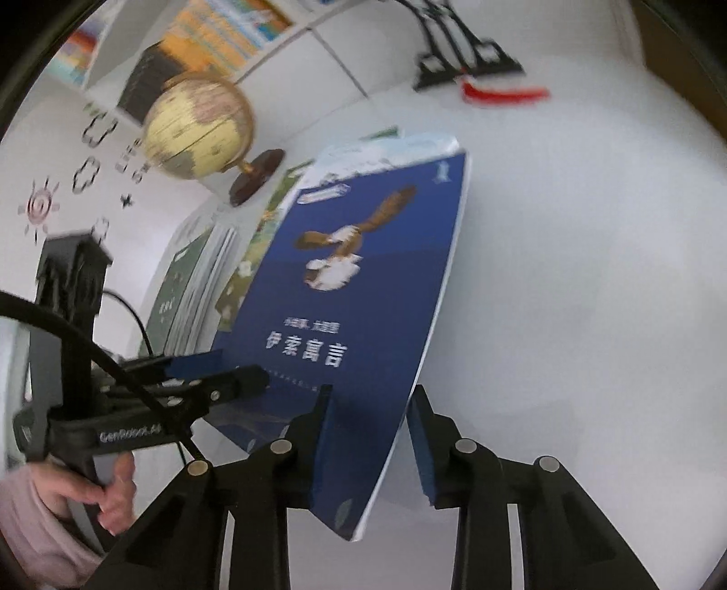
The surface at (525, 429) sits 10.3 centimetres from the camera.
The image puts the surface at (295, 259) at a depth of 19.8 centimetres.
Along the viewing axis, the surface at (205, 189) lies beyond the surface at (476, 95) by 135.9 centimetres.
